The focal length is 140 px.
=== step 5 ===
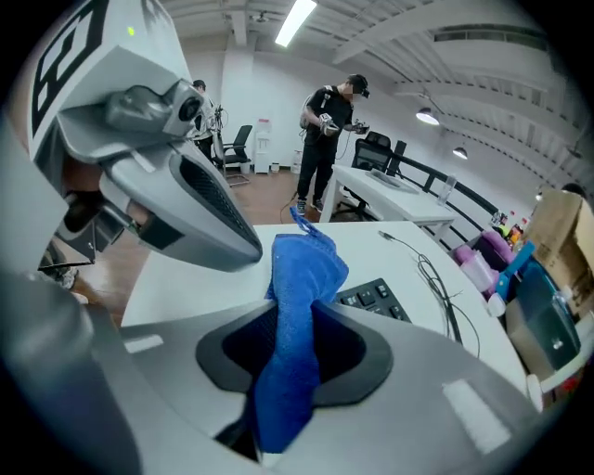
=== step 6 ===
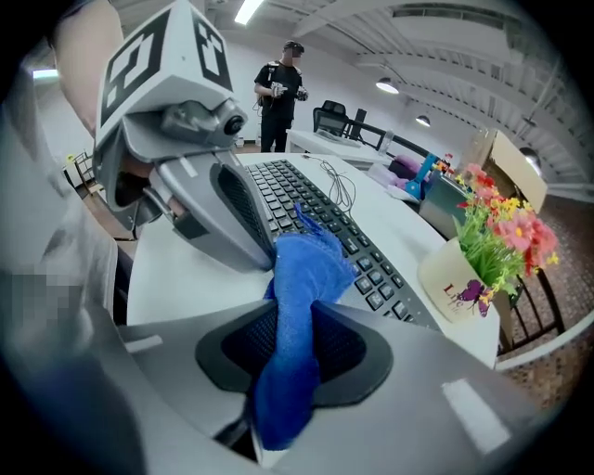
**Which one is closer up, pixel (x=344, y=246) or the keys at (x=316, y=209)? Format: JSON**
{"answer": "pixel (x=344, y=246)"}

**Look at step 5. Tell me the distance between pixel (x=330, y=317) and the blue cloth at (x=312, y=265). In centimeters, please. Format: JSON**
{"answer_cm": 4.4}

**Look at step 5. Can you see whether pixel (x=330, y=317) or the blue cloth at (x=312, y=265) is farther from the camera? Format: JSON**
{"answer": "blue cloth at (x=312, y=265)"}

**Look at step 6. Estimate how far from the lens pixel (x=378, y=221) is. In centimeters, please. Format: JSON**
{"answer_cm": 25.5}

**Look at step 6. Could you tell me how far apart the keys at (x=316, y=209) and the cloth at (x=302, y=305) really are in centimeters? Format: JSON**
{"answer_cm": 14.1}

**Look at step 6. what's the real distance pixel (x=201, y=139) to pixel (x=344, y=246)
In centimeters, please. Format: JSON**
{"answer_cm": 16.6}

